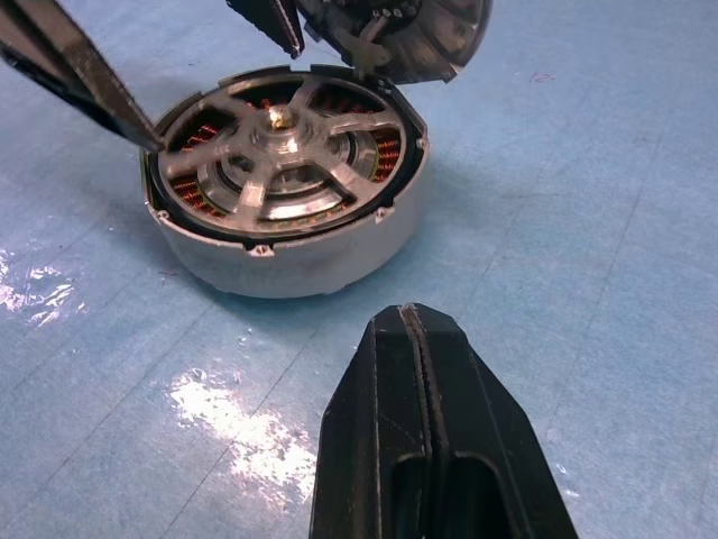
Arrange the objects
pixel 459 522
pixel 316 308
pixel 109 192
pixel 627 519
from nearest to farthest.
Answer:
1. pixel 459 522
2. pixel 627 519
3. pixel 316 308
4. pixel 109 192

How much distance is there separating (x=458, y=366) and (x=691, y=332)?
0.109m

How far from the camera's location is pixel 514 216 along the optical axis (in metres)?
0.168

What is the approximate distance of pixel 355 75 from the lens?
0.167 metres

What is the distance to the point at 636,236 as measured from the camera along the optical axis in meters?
0.159

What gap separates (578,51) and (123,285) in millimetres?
246

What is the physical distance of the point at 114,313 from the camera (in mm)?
155

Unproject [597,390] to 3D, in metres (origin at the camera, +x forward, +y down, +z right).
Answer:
(0.128, 0.035, 0.071)

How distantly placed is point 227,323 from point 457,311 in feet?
0.252

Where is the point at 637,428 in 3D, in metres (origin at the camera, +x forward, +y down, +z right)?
(0.122, 0.044, 0.078)

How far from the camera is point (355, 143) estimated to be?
0.146 metres

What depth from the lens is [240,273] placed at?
0.136m

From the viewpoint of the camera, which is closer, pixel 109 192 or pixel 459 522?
pixel 459 522

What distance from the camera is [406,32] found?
14.7cm

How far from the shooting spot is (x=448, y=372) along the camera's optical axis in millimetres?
71

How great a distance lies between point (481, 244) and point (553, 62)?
0.429ft

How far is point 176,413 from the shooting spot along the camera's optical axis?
13.3 cm

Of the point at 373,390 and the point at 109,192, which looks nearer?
the point at 373,390

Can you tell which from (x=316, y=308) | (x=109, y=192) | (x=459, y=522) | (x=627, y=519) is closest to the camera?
(x=459, y=522)

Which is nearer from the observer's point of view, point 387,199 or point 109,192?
point 387,199

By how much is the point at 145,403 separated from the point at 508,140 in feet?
0.570

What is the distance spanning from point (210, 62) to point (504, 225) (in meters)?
0.190

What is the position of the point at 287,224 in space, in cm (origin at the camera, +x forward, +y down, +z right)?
(13.5, -1.4, -2.0)
